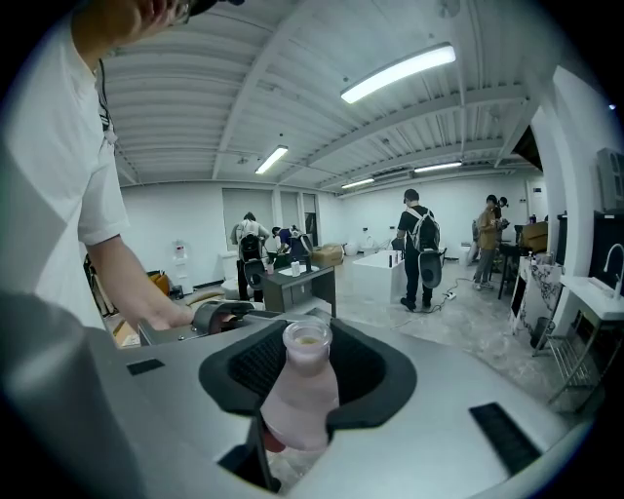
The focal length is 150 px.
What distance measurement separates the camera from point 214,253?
3539 millimetres

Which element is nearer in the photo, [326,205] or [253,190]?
[253,190]

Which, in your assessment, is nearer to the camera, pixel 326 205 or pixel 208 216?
pixel 208 216

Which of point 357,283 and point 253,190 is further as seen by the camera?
point 253,190

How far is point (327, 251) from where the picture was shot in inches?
180.97

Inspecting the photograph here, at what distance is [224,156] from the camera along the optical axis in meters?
2.627

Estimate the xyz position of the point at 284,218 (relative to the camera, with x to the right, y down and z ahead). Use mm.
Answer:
(-812, -1017, 5063)

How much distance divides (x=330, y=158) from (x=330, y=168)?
67.0 cm

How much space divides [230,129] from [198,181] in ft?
7.851

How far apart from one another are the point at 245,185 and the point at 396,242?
15.487 feet

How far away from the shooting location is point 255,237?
2.119 metres

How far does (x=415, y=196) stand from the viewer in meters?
1.715

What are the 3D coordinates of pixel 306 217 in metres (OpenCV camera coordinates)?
(-0.031, -1.145, 5.542)

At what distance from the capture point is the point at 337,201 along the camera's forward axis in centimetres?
608.1

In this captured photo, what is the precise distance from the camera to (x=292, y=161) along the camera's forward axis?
340.2 centimetres

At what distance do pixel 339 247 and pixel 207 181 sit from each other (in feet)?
14.392

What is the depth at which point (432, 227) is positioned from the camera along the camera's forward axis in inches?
60.40
